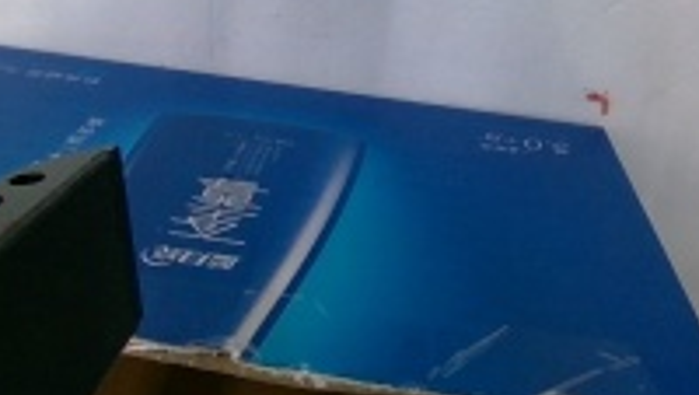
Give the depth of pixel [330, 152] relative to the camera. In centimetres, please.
24.1 centimetres
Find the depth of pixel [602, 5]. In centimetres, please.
27.0 centimetres
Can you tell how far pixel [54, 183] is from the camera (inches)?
3.4 inches
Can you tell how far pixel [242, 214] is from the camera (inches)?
7.8 inches
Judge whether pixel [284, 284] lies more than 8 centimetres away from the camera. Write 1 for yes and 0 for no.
1
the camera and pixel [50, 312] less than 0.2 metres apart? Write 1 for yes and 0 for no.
1
